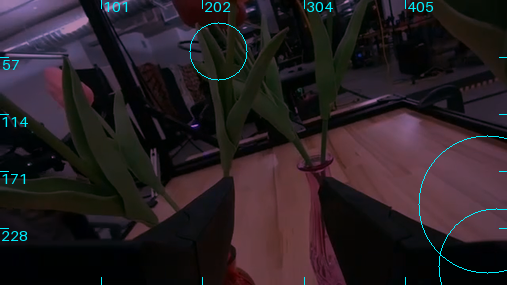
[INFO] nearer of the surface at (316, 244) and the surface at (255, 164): the surface at (316, 244)
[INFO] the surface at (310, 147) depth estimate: 670 mm
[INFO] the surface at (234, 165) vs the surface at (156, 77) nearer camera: the surface at (234, 165)
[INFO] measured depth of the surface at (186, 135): 772 mm
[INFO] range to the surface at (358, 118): 733 mm
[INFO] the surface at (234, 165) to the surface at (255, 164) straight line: 70 mm
